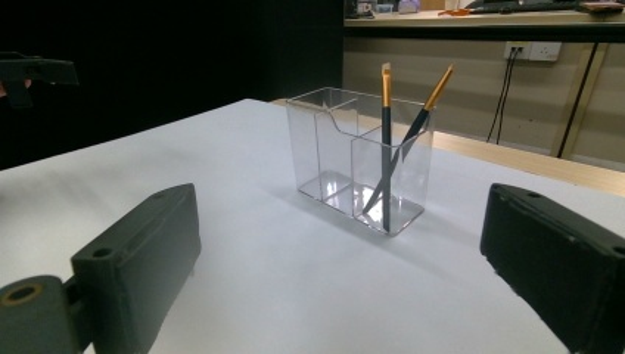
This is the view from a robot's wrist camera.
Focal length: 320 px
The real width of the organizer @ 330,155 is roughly 13 cm.
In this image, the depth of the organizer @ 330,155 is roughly 29 cm.
